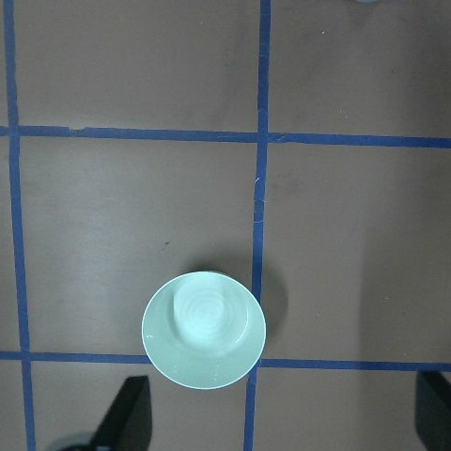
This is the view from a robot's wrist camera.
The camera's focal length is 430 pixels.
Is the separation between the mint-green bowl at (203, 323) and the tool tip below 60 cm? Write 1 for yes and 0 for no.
1
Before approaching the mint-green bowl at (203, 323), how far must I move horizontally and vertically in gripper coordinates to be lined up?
left: 6.0 cm / down: 7.2 cm
